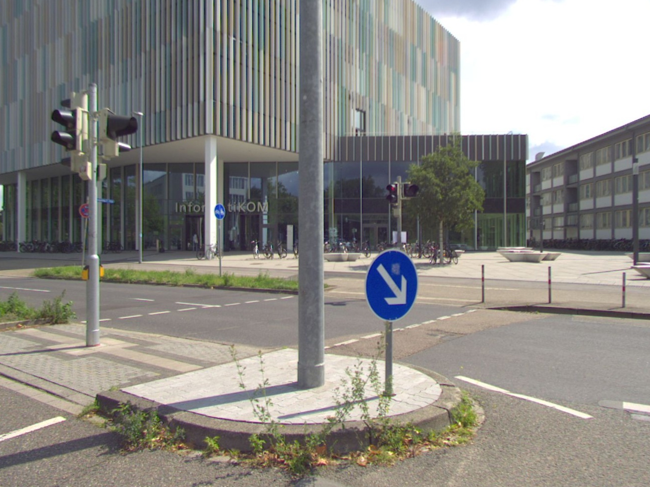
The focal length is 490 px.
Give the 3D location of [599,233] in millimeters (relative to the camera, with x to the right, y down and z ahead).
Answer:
(28470, -994, 52011)

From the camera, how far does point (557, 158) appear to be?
59.2m

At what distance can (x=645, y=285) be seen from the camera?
53.5 ft

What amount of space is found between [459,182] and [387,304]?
12.8m

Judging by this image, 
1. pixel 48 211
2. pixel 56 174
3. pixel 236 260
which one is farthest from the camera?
pixel 48 211

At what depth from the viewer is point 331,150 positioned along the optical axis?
43.4 meters

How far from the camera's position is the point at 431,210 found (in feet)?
75.8

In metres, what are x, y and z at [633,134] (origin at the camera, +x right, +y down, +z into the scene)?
(27.62, -9.54, 44.67)

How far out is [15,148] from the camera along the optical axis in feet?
162

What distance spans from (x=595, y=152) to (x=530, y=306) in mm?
47542

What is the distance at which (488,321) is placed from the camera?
1034 cm

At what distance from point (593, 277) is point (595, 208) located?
3785 centimetres

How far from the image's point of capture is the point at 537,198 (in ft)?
224

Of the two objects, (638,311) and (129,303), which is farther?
(129,303)

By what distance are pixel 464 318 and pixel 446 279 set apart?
879 cm

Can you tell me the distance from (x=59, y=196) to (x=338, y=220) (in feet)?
103

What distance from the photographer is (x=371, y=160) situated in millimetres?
43948

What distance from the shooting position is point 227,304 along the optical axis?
1315 centimetres

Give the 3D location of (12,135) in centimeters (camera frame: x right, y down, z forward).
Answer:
(-3199, -1077, 4979)

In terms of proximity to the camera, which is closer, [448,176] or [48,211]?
[448,176]

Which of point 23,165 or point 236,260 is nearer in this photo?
point 236,260

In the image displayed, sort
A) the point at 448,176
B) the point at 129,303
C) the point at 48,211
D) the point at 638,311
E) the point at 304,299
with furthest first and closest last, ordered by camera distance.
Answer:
1. the point at 48,211
2. the point at 448,176
3. the point at 304,299
4. the point at 129,303
5. the point at 638,311

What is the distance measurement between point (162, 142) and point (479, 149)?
2669cm
